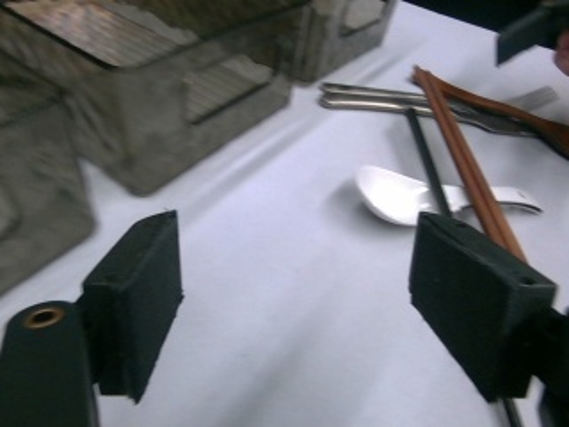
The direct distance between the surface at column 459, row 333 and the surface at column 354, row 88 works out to 27.5 cm.
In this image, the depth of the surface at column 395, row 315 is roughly 18.8 cm.
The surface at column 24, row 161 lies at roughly 13.6 cm from the camera.
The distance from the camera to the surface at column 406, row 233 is 22.5 cm.
